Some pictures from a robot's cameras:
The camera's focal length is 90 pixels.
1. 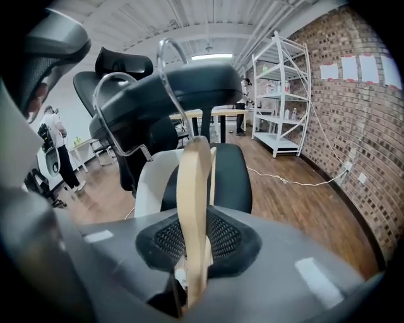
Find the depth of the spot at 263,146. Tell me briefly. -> It's 1725 mm away.
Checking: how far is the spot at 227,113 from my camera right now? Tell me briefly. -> It's 679 mm away.
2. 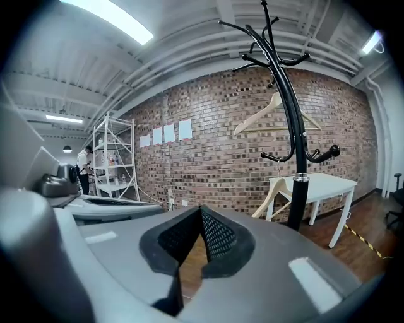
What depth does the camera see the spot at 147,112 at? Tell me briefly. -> 1552 mm.
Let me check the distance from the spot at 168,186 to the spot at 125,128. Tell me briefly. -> approx 1635 mm
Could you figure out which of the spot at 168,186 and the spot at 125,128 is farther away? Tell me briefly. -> Farther: the spot at 125,128
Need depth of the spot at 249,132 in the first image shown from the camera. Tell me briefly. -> 2568 mm.
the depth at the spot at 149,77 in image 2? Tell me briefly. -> Estimated at 1207 mm.
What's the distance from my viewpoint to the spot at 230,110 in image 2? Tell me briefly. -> Roughly 1119 mm.
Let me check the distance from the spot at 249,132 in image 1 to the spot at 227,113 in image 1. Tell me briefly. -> Around 2271 mm, point to point.
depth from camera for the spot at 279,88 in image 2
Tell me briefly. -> Somewhere near 215 mm.
